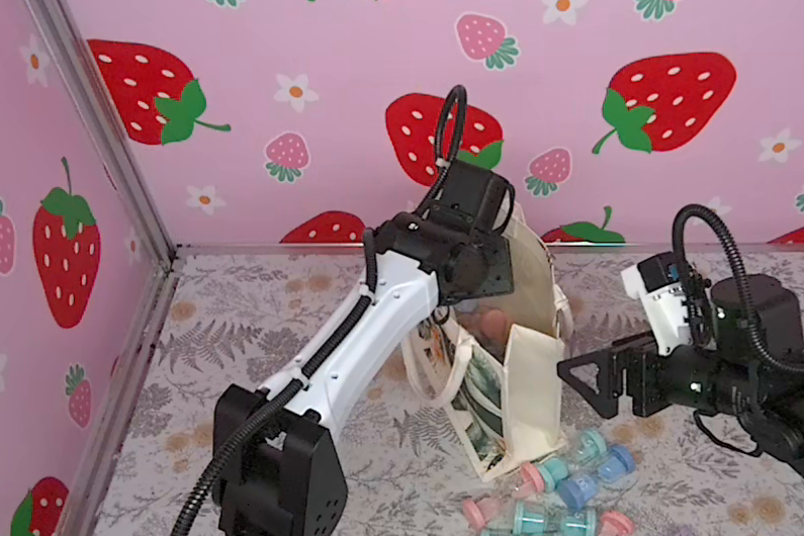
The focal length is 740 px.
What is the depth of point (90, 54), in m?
0.993
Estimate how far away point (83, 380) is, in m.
1.037
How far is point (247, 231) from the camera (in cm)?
125.3
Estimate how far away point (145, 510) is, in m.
0.945
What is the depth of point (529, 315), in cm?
98.3
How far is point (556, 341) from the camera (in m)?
0.812
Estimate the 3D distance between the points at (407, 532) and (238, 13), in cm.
70.0
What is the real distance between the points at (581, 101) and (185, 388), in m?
0.706
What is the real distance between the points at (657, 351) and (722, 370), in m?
0.062
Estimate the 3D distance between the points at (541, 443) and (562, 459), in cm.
3.9
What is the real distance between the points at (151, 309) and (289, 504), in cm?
79.1
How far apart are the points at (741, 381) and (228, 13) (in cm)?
78.1
